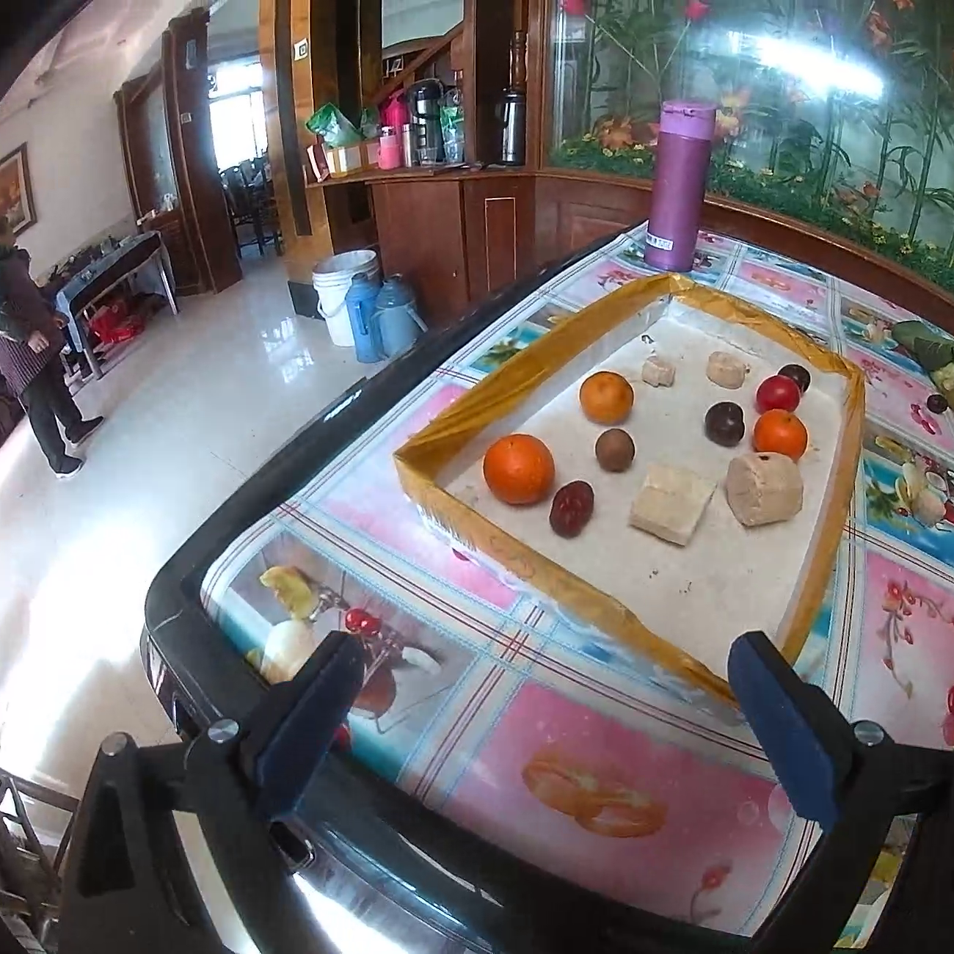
Operator: To crop away whatever lies beyond the small orange @ (606,395), on the side opposite the small red tomato @ (777,392), which edge of the image would you trim, left or right?
a) left
b) right
Robot: a
Operator: Which side of the small orange @ (606,395) is the midpoint between the small orange @ (606,395) and the small red tomato @ (777,392), right or left?
a) left
b) right
Robot: b
